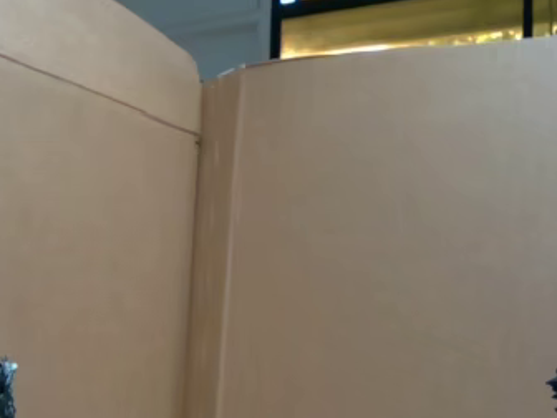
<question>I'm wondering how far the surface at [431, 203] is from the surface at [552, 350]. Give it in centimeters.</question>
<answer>I'd say 23.0 cm.</answer>
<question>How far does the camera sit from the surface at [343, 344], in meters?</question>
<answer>I'd say 0.767 m.</answer>
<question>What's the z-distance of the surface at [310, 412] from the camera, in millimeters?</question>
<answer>I'd say 780 mm.</answer>
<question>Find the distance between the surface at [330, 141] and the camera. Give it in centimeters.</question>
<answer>I'd estimate 80.4 cm.</answer>
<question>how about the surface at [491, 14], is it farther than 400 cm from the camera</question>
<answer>No</answer>
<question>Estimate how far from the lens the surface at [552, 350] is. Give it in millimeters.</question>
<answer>Around 646 mm.</answer>
